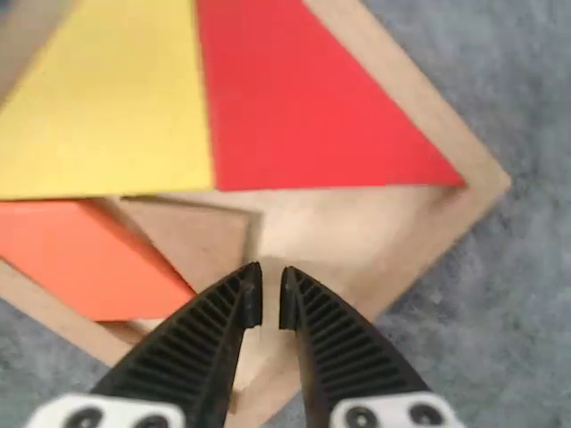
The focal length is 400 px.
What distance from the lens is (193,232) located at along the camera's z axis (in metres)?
0.121

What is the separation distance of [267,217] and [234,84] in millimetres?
40

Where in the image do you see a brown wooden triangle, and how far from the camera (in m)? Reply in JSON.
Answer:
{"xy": [192, 237], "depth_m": 0.122}

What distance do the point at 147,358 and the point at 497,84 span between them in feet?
0.396

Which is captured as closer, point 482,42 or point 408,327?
point 482,42

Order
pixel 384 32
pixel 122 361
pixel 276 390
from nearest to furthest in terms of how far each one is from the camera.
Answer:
pixel 122 361
pixel 384 32
pixel 276 390

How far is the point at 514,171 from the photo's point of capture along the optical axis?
0.425 ft

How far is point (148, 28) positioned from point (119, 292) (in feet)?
0.243

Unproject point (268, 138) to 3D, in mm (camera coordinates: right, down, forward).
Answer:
(-4, -20, 113)

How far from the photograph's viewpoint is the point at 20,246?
0.115 m

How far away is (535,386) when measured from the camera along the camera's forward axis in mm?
155

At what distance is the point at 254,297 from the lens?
11.1 centimetres

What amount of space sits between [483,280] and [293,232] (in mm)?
69

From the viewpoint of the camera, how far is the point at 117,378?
0.082 metres

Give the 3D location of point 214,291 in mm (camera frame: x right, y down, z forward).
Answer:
(-18, 22, 108)

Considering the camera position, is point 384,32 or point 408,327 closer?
point 384,32

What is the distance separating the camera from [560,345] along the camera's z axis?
15.1cm

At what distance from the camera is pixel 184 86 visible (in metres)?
0.107
